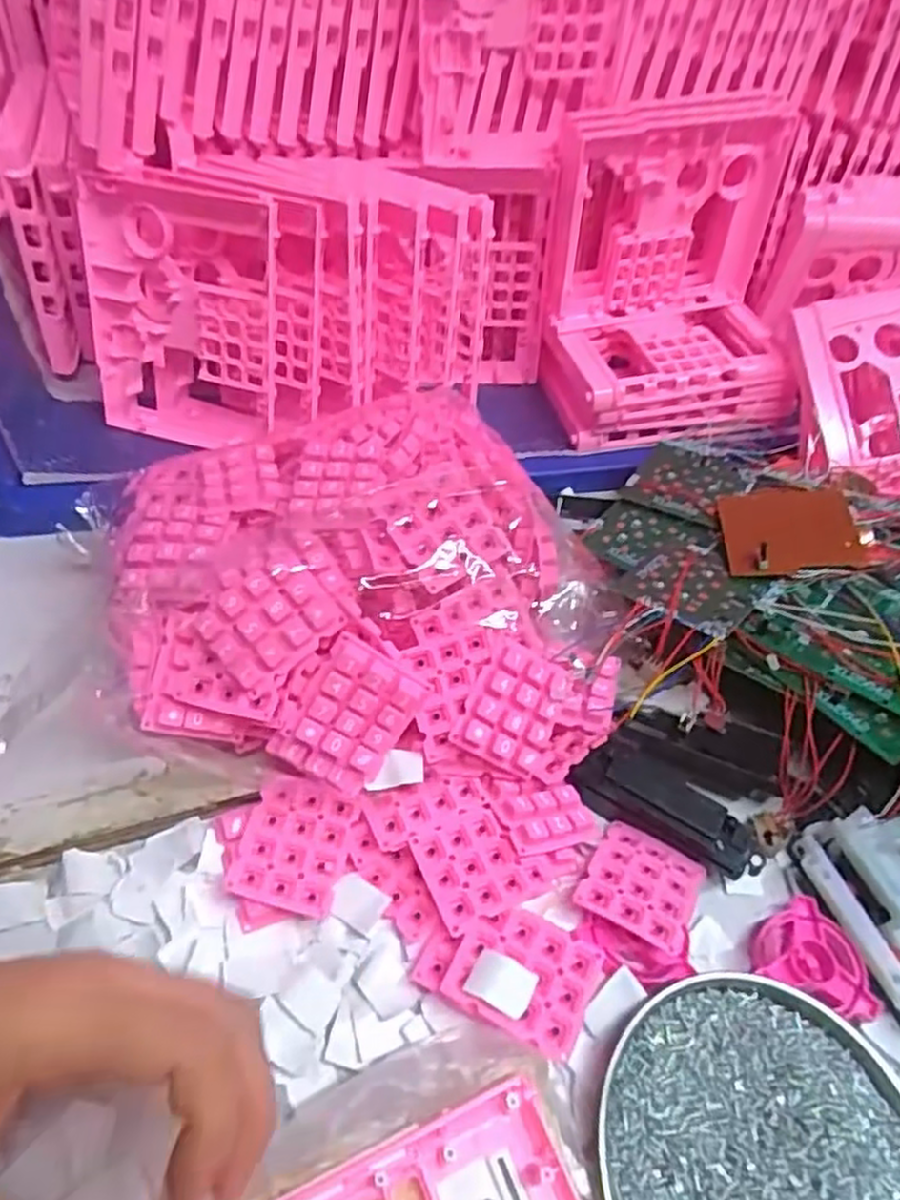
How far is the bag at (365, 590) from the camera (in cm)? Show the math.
Opposite edges: (124, 665), (618, 665)
True span ≈ 26.5 cm
Span in pixels = 618 − 124 = 494 px
Focal length ≈ 740 px
Distance from the camera = focal length × true span ÷ span in pixels = 740 × 26.5 ÷ 494 = 39.7 cm
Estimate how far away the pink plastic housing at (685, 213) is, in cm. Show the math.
Opposite edges: (553, 209), (771, 209)
True span ≈ 15.8 cm
Span in pixels = 771 − 553 = 218 px
Distance from the camera = focal length × true span ÷ span in pixels = 740 × 15.8 ÷ 218 = 53.6 cm
